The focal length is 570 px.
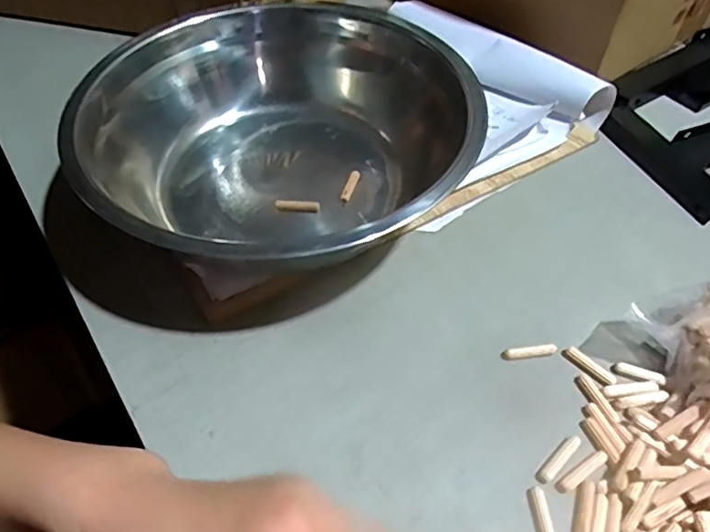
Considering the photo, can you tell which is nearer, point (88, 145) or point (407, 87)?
point (88, 145)

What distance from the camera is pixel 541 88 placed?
0.444 m

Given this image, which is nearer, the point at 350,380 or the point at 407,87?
the point at 350,380

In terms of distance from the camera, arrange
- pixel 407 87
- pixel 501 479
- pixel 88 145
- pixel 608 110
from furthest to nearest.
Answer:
pixel 608 110
pixel 407 87
pixel 88 145
pixel 501 479

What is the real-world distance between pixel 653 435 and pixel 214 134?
343mm

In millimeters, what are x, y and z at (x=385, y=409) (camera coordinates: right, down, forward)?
(16, 77, 305)

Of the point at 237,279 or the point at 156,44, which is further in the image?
the point at 156,44

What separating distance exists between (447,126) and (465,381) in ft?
0.501

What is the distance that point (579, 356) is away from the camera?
1.075 feet

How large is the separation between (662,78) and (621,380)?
0.979 ft

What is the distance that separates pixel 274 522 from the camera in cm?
20.3

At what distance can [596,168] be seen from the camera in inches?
16.71

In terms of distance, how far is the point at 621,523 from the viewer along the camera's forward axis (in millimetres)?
270

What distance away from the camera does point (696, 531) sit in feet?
0.853

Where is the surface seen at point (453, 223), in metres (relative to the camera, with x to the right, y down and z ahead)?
(0.066, -0.029, 0.391)

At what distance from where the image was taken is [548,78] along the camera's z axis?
0.441m

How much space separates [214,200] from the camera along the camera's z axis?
387mm

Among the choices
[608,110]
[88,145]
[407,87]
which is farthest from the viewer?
[608,110]

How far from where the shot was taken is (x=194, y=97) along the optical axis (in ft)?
1.375

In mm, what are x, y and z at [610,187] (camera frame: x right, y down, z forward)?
(179, -55, 413)

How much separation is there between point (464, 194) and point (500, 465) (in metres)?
0.185

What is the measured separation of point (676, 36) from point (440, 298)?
34.9cm

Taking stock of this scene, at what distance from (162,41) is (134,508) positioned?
12.30 inches
